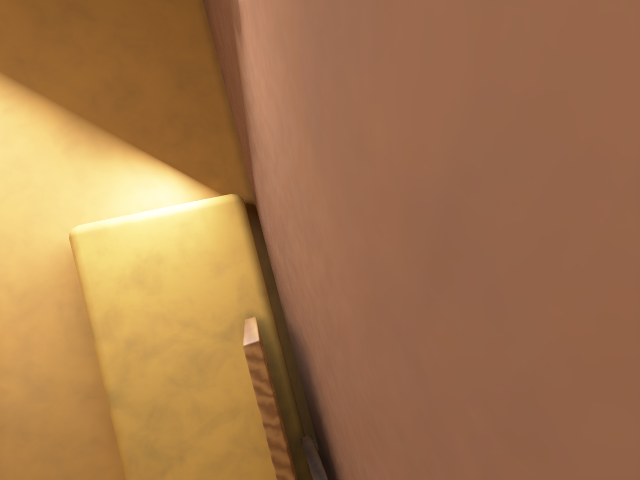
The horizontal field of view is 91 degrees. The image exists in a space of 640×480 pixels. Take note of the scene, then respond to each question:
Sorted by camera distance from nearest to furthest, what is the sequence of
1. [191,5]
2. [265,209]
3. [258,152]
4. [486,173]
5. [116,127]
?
[486,173] < [258,152] < [265,209] < [116,127] < [191,5]

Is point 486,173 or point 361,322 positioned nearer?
point 486,173

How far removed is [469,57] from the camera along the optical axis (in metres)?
0.13

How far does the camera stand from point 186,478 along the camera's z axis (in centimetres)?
123.3

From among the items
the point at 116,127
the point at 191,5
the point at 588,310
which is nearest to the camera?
the point at 588,310

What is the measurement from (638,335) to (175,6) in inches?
79.28

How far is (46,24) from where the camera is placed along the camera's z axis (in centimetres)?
140.1

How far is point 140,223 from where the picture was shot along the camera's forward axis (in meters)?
1.28

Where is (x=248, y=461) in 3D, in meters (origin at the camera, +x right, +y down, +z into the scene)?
(-0.291, 0.903, 1.288)

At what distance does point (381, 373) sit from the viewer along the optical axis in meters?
0.34

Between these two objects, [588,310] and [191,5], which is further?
[191,5]

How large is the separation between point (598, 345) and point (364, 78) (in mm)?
195

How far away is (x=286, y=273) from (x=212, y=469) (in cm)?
91.5

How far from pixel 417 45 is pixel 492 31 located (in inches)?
1.90

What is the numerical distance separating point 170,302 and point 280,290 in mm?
444

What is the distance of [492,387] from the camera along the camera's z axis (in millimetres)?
168

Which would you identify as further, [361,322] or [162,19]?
[162,19]

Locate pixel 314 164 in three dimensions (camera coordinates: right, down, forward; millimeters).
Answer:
(-7, -93, 388)

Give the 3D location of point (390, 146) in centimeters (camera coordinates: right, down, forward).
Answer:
(4.6, -6.1, 20.8)

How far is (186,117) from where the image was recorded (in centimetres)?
149.6

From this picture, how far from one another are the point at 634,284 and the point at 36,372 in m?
1.79

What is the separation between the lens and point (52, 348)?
1.29m

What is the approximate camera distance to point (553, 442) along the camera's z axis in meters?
0.14
